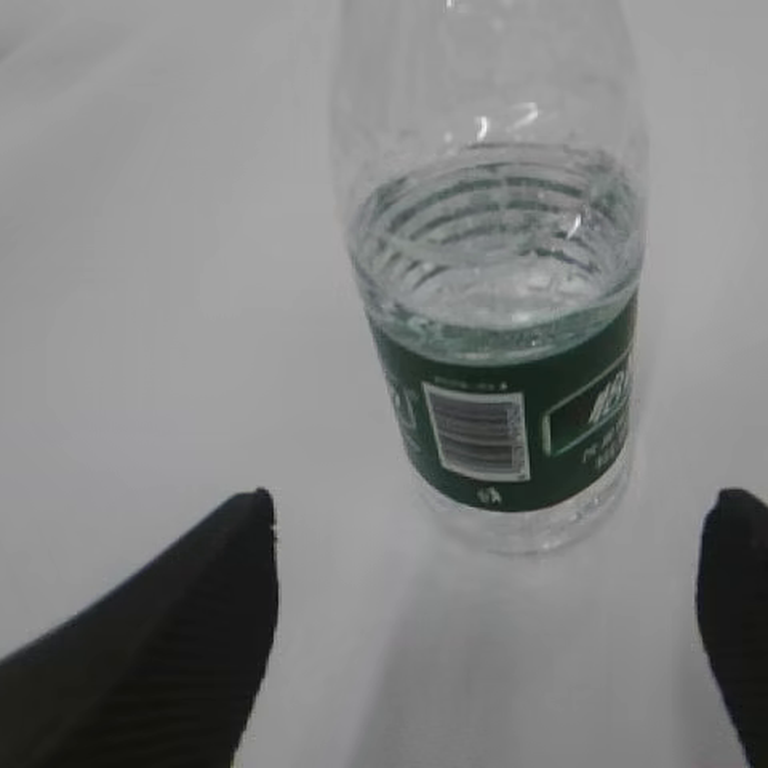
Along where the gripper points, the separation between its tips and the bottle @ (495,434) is 1.7in.
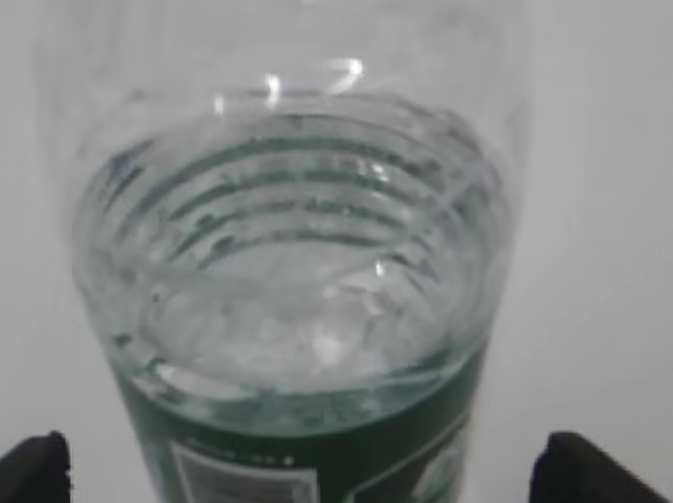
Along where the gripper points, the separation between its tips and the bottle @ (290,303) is 4.1in.
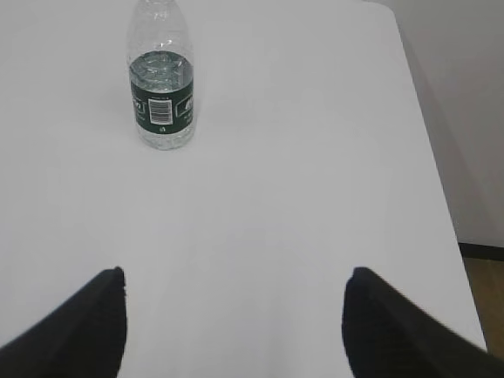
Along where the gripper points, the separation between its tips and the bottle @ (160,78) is 11.3in.
